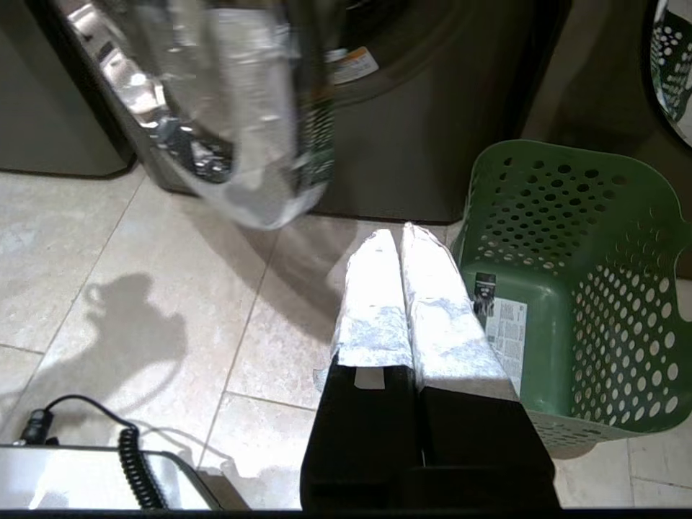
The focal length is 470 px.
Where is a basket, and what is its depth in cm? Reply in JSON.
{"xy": [587, 287], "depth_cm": 81.5}
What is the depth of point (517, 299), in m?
0.892
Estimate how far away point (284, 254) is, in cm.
94.2
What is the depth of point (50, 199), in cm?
101.4
